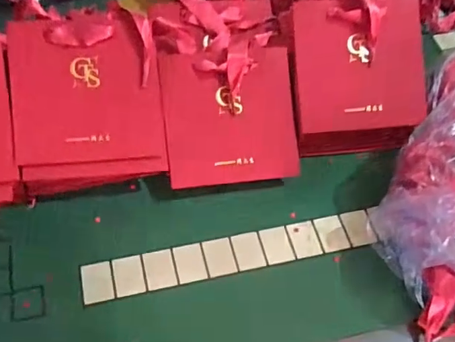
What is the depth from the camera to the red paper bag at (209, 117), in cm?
47.5
